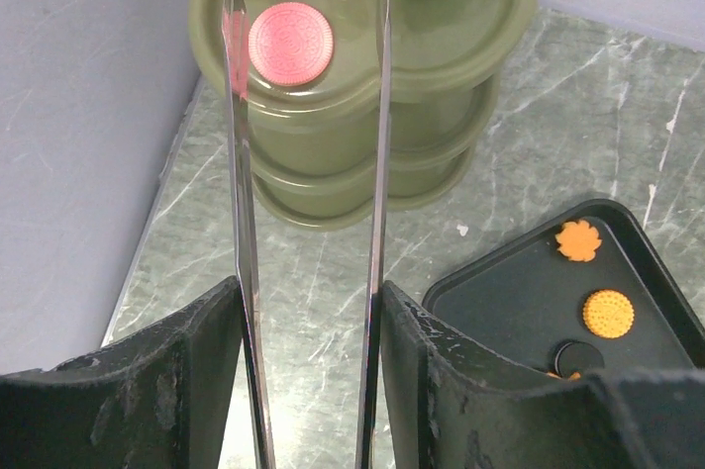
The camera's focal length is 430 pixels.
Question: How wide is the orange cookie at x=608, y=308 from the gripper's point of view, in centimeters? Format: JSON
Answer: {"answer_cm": 5.0}

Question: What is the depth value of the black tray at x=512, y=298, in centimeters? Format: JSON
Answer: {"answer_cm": 44.6}

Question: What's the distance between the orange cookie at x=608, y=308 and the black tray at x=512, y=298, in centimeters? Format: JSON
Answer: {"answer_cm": 9.3}

